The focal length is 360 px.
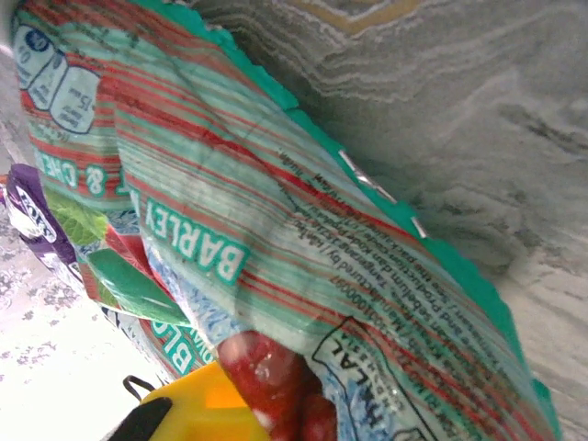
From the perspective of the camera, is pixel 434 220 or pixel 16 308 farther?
pixel 16 308

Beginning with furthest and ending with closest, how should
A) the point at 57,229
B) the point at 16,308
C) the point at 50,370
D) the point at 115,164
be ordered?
the point at 50,370
the point at 16,308
the point at 57,229
the point at 115,164

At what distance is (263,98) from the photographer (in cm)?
6.8

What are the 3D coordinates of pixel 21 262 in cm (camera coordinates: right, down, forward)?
(-37.2, 5.6, 48.2)

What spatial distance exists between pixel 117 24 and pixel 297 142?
0.162 ft

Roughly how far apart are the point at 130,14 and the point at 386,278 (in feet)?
0.250

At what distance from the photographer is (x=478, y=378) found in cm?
5.1

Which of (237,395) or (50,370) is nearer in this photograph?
(237,395)

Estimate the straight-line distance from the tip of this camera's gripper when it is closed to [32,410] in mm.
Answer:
619

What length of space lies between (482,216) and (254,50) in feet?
0.185

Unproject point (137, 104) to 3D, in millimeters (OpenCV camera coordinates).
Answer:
(-32, -24, 73)

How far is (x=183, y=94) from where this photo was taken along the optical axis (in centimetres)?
7.0

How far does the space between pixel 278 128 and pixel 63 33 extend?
0.058m

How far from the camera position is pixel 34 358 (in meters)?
0.509

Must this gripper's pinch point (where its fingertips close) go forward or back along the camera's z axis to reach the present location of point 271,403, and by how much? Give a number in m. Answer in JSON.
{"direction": "back", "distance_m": 0.036}

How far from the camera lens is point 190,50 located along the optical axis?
7.3cm

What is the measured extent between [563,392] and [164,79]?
3.80 inches

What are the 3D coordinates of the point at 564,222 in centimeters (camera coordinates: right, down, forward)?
(3.9, 0.0, 5.1)

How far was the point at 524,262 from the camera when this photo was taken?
0.059 metres

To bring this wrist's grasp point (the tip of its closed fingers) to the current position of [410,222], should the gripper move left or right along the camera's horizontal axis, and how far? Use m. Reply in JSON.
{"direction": "right", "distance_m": 0.020}

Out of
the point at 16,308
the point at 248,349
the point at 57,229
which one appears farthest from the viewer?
the point at 16,308

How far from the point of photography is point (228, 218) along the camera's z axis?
0.207 ft

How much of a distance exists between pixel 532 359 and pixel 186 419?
0.063 m

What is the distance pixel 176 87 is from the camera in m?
0.071

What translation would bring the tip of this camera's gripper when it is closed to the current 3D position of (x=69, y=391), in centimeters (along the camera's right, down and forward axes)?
(-35.0, 22.9, 45.5)

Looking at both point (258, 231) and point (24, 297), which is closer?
point (258, 231)

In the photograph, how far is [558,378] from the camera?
65mm
